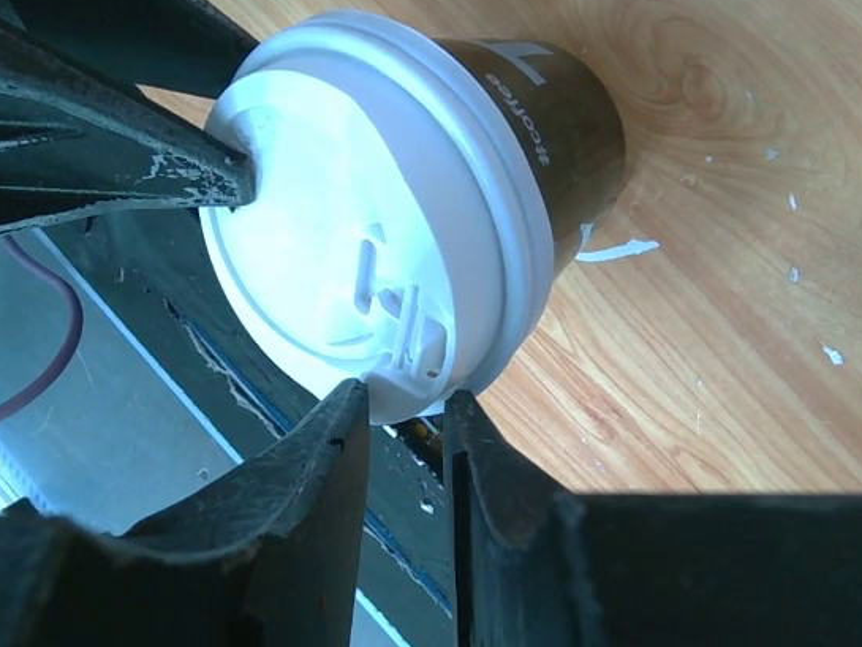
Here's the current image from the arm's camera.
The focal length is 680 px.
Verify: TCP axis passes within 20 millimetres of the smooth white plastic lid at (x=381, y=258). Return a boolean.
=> False
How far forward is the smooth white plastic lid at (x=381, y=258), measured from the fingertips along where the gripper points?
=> The smooth white plastic lid at (x=381, y=258) is 10 millimetres ahead.
